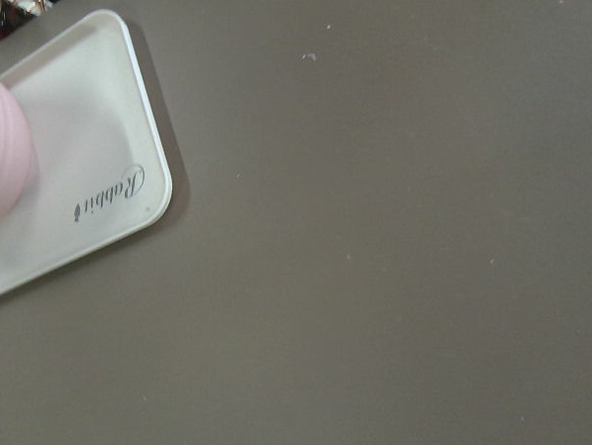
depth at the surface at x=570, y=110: 0.288 meters
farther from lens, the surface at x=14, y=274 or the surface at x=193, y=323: the surface at x=14, y=274
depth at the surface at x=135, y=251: 0.402 meters
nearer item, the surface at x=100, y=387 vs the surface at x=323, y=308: the surface at x=323, y=308
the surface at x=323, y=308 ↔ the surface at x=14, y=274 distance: 0.310 meters
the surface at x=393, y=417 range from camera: 0.309 meters
